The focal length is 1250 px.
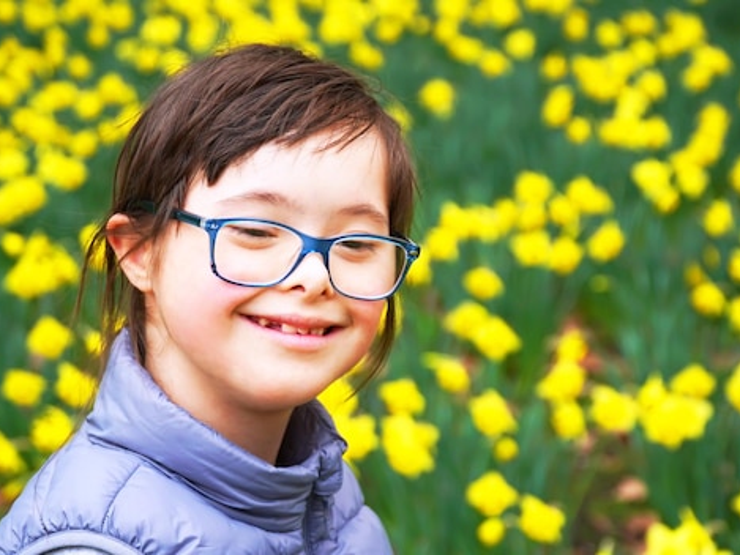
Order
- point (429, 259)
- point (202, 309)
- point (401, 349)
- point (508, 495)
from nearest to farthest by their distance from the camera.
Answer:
point (202, 309), point (508, 495), point (401, 349), point (429, 259)

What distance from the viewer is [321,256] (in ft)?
4.51

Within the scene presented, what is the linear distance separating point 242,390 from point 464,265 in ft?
7.30

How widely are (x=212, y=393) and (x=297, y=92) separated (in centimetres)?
37

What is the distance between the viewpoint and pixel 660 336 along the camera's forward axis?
3148mm

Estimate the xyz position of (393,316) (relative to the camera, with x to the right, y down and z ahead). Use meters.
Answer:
(0.03, 0.05, 1.74)

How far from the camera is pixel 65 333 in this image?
9.46 ft

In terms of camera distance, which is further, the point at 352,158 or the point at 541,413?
the point at 541,413

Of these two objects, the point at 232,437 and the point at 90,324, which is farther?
the point at 90,324

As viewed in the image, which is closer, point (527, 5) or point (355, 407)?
point (355, 407)

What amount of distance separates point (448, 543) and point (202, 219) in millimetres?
1239

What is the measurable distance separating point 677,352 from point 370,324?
1.78 m

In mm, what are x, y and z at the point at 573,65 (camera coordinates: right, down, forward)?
(871, -908, 5320)

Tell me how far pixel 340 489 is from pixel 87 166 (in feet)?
9.04

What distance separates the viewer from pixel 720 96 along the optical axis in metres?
5.00

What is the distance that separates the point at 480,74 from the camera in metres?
5.30

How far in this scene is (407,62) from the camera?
539 cm

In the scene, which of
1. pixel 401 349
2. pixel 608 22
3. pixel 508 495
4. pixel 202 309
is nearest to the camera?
pixel 202 309

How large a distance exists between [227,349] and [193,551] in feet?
0.73

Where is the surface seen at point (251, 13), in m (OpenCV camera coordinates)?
(-0.54, -1.21, 5.73)

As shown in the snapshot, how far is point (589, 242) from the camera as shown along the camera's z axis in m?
3.64

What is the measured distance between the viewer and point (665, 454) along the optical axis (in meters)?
2.65

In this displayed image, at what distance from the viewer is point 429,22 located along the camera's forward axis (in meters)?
6.28
